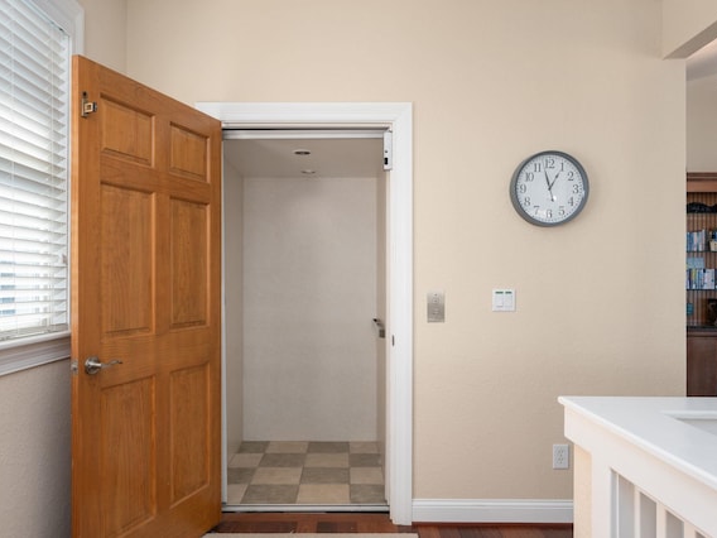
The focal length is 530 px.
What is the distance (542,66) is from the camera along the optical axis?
8.93 ft

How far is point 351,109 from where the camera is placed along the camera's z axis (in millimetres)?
2676

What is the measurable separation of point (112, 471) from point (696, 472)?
191cm

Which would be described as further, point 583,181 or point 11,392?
point 583,181

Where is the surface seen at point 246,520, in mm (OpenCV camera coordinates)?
(-583, 1313, 2759)

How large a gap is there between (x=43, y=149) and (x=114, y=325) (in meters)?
0.71

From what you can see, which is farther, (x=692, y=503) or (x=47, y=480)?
(x=47, y=480)

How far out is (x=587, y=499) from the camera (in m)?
1.53

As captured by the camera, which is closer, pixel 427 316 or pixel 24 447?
pixel 24 447

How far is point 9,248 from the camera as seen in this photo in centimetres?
174

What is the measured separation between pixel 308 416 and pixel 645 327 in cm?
256

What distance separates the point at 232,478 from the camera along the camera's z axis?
341 cm

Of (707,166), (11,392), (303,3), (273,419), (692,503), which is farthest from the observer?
(707,166)

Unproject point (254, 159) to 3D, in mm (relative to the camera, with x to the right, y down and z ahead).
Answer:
(-714, -748, 3625)

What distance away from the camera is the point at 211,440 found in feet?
8.57

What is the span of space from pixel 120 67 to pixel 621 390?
118 inches

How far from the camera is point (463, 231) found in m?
2.71

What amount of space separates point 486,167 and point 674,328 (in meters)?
1.26

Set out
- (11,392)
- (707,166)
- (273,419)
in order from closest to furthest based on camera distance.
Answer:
(11,392) < (273,419) < (707,166)

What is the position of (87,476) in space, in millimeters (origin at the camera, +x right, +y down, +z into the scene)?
(-974, 747, 1884)

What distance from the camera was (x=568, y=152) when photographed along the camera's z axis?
2.73m

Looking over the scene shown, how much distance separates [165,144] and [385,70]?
1.15m

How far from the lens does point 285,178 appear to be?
428cm
